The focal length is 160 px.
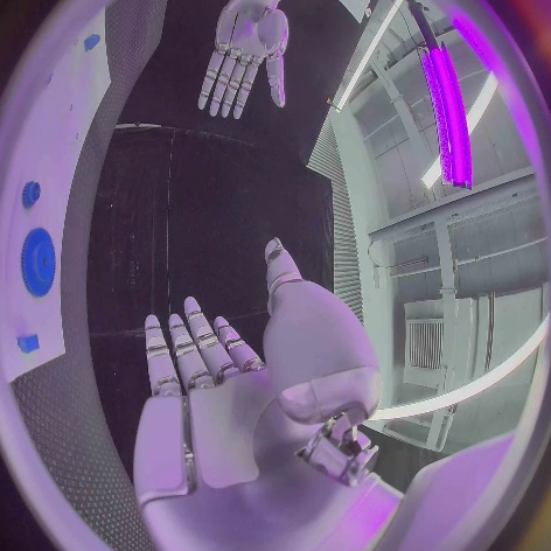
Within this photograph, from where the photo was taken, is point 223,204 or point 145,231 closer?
point 145,231

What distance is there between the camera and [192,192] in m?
0.695

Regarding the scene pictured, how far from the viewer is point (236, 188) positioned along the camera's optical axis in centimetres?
81.8

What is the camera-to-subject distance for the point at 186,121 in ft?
2.011

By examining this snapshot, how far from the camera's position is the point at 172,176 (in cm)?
63.1

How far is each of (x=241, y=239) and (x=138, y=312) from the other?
0.613 m

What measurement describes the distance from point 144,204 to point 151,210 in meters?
0.045

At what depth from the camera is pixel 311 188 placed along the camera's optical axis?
1.061 m

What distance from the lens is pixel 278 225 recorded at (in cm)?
95.5

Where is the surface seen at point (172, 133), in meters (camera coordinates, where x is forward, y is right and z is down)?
(0.600, -0.550, -0.614)

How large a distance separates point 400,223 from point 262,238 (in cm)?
164.1

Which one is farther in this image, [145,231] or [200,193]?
[200,193]

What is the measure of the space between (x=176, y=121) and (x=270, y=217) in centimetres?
71.3

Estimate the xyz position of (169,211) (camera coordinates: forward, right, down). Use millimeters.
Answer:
(643, -517, -252)

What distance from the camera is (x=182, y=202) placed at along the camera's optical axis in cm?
67.4

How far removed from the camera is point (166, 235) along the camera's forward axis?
645mm
